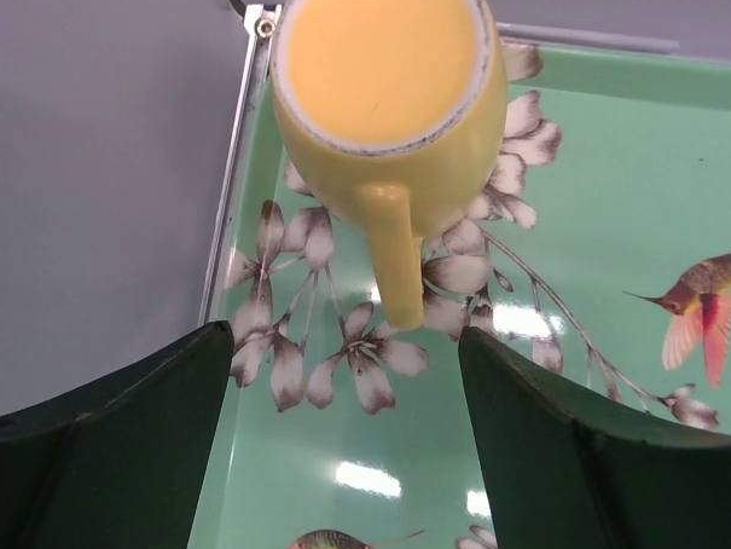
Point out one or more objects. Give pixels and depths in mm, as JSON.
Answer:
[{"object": "yellow mug", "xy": [386, 93], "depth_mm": 123}, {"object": "green flowered tray", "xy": [603, 166], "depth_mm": 210}]

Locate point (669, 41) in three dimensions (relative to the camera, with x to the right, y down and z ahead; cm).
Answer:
(13.0, -9.9, 20.4)

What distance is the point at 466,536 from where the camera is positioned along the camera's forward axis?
0.21 m

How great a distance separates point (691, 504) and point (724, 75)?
215mm

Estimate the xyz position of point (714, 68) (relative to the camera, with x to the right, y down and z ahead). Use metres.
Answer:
(0.144, -0.085, 0.197)

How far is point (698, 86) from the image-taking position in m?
0.20

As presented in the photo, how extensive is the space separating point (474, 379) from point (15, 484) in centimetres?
10.2

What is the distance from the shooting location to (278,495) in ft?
0.74

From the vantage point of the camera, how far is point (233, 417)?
22.9 centimetres

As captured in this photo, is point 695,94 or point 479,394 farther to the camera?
point 695,94

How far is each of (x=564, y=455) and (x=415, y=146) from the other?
0.268 feet

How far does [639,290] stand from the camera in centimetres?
20.7

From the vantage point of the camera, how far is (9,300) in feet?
0.82

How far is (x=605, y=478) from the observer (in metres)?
0.06

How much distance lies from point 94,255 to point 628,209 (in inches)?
10.20

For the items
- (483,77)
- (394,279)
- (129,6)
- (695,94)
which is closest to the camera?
(483,77)

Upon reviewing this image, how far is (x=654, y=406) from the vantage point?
20.5 cm

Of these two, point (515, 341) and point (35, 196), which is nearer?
point (515, 341)
